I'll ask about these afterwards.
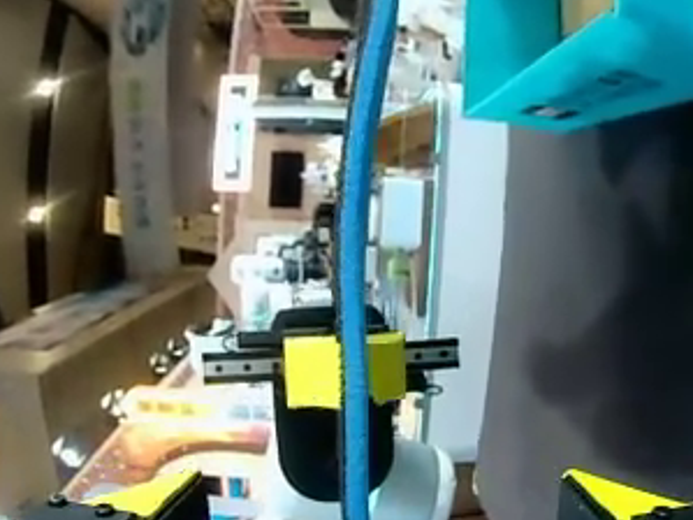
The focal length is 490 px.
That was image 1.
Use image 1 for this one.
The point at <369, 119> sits 0.13 m from the camera.
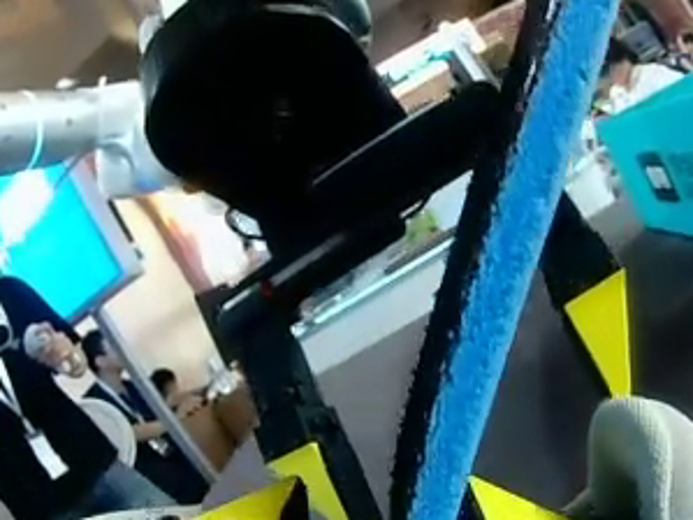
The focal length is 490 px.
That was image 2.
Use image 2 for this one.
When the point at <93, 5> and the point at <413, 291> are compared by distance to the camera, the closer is the point at <413, 291>.
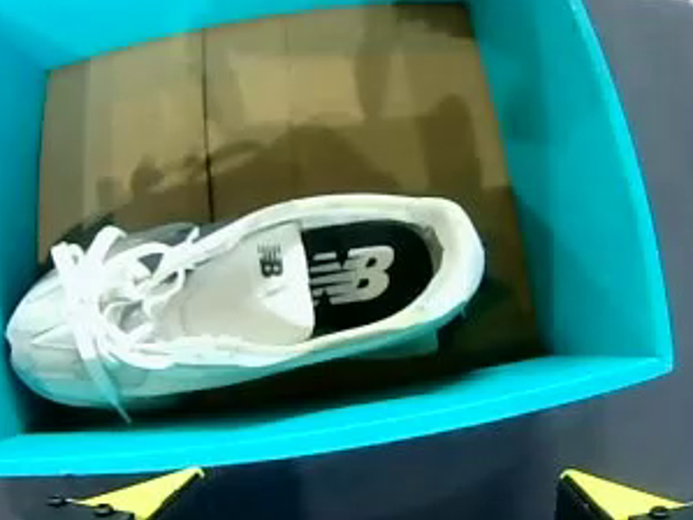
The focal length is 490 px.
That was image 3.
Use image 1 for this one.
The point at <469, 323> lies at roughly 1.32 m from the camera.
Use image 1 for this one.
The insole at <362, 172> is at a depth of 0.13 m.
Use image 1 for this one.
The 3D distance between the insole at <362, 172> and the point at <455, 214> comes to 1.18 m.
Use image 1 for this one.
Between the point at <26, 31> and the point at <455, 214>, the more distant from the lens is the point at <26, 31>.
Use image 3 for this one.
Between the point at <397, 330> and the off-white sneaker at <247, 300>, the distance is 0.07 m.
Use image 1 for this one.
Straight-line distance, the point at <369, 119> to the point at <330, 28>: 6.79 m.
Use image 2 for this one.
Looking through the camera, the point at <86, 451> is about 1.04 m away.
